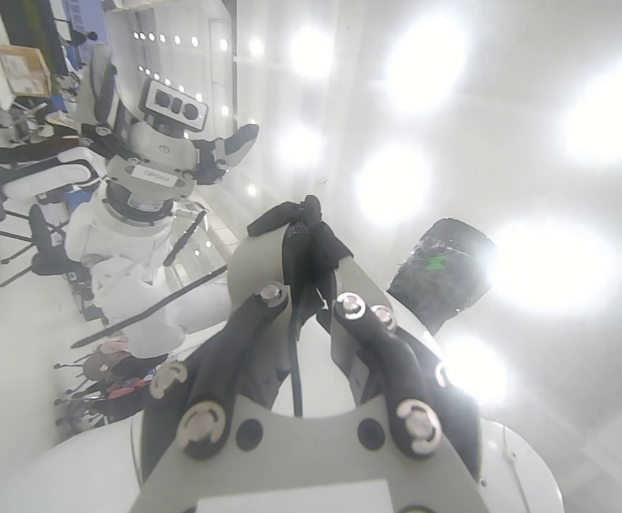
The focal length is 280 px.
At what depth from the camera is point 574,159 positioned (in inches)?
85.87

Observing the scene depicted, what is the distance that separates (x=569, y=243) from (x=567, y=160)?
0.71m

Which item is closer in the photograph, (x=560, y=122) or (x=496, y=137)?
(x=560, y=122)

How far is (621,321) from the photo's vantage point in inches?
90.68

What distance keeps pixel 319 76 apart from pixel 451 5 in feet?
6.44

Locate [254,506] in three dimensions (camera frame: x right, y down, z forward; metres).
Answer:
(-0.009, 0.042, 0.052)

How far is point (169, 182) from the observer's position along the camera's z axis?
0.26 metres

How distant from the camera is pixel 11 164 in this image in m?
1.93

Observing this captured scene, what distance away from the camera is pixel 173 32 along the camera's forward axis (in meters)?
5.98

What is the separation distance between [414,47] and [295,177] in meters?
2.71

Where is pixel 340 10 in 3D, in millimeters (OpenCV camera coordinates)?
(397, -3300, 3479)

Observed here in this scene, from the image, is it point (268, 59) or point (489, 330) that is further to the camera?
point (268, 59)

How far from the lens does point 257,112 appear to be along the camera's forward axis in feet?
17.31

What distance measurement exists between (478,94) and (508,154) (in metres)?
0.66

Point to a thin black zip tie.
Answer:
(295, 357)

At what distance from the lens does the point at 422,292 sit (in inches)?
22.19

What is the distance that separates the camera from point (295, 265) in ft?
0.38

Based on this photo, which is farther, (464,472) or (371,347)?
(371,347)
